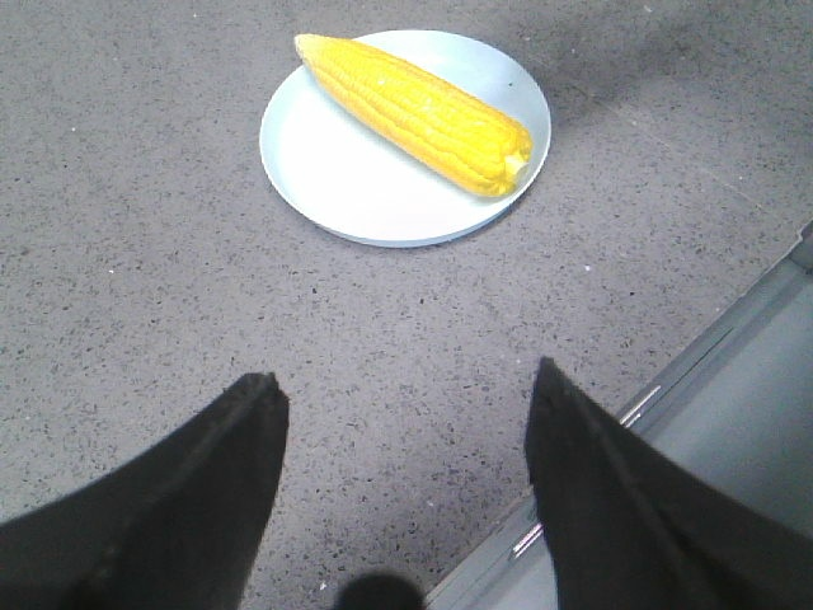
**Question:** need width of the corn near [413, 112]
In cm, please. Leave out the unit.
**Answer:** 4.6

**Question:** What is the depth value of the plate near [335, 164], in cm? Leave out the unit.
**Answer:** 39.9

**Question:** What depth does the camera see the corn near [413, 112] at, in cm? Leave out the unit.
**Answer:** 36.2

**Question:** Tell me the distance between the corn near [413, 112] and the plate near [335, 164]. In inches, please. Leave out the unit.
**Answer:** 2.6

